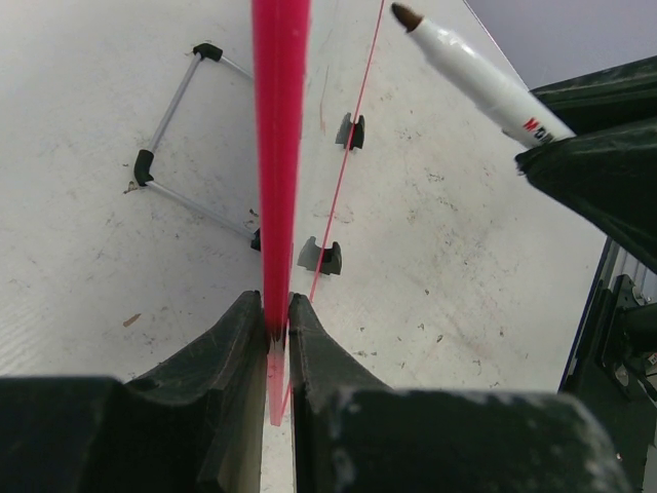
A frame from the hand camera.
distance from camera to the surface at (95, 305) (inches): 10.2
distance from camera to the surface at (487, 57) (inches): 27.6
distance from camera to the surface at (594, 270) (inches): 25.9
